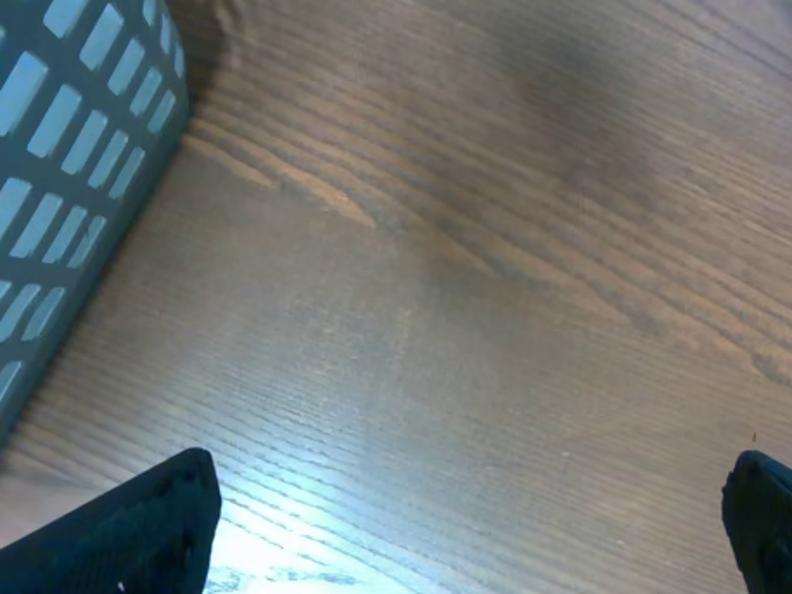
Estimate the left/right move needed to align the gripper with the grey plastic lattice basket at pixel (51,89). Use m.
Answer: My estimate is 0.145 m to the left.
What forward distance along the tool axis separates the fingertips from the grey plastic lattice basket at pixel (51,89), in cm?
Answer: Approximately 13.3 cm.
